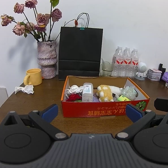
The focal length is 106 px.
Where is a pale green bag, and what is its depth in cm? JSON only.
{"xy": [129, 92], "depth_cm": 46.0}
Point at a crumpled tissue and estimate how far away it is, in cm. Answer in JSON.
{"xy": [75, 89], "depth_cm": 40.6}
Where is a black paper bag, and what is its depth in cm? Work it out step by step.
Pixel: (80, 51)
Opposite edges: (58, 45), (101, 48)
Size in the image = sqrt((101 - 58)**2 + (48 - 45)**2) = 43 px
Physical size ~ 25.3 cm
Depth = focal length * physical size / size in the image = 106 * 25.3 / 43 = 62.4 cm
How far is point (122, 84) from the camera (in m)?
0.58
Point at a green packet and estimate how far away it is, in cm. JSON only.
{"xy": [123, 98], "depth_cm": 43.9}
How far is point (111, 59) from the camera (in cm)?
76.5
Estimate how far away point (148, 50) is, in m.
0.76
